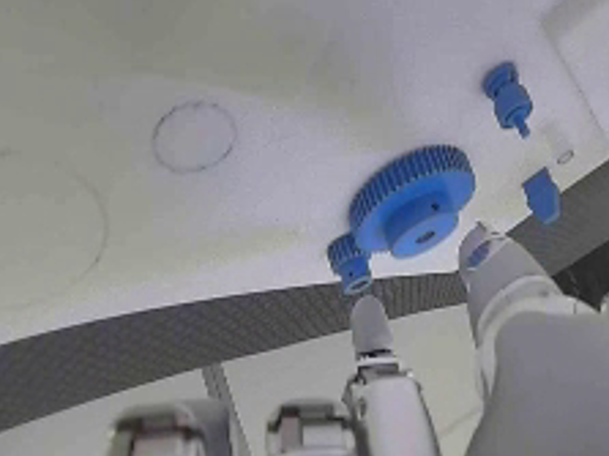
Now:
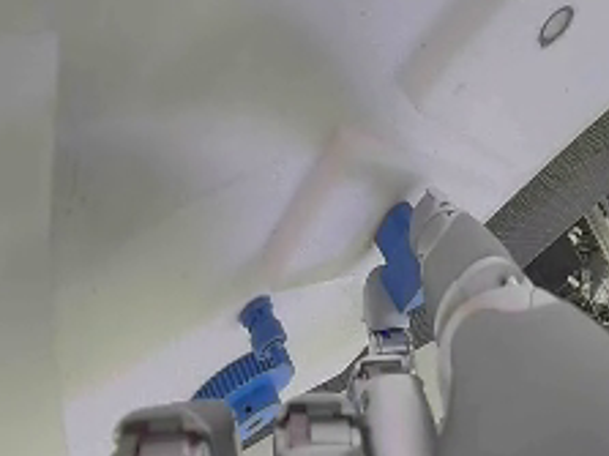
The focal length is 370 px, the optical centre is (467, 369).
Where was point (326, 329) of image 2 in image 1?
[496, 177]
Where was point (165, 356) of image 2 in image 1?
[416, 57]
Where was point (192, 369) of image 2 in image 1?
[408, 115]
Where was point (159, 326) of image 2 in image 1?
[450, 0]
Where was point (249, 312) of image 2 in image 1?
[500, 71]
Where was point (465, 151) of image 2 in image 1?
out of view
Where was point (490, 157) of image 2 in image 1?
out of view
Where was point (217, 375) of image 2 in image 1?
[413, 150]
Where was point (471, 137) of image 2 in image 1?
out of view
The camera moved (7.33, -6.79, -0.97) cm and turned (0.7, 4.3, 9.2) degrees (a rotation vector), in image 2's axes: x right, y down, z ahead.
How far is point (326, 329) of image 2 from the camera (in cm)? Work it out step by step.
In image 1: (496, 177)
Lens distortion: too large to triangulate
Depth by eye ≈ 21.6 cm
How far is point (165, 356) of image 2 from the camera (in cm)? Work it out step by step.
In image 1: (416, 57)
Lens distortion: too large to triangulate
Depth by eye ≈ 10.7 cm
